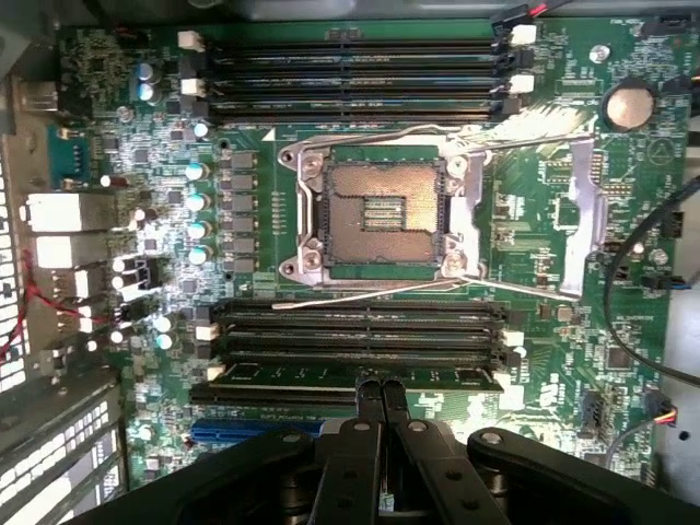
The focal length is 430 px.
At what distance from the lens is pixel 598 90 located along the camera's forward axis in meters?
0.20

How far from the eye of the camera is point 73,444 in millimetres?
199

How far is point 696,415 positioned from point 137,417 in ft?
0.97

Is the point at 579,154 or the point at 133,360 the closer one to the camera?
the point at 579,154

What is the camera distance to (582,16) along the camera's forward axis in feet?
0.64

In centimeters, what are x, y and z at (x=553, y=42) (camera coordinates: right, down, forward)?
(9.5, -10.4, 19.7)

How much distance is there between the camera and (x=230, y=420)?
234 millimetres

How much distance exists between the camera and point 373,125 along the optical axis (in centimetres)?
20.8

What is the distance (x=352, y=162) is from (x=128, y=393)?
0.17m

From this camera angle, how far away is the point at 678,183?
201 millimetres

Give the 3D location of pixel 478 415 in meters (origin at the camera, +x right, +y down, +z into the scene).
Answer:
(0.068, 0.078, 0.225)

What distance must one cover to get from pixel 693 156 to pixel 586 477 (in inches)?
7.41

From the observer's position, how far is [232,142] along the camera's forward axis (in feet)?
0.70

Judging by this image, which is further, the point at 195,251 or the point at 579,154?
the point at 195,251

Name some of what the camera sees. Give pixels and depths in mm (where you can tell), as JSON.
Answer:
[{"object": "open processor socket", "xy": [380, 212], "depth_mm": 211}, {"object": "ram", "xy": [350, 380]}]

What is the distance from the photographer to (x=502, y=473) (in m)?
0.10

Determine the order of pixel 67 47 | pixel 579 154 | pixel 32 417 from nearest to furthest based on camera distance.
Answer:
pixel 579 154, pixel 32 417, pixel 67 47

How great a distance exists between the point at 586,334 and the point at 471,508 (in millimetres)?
173
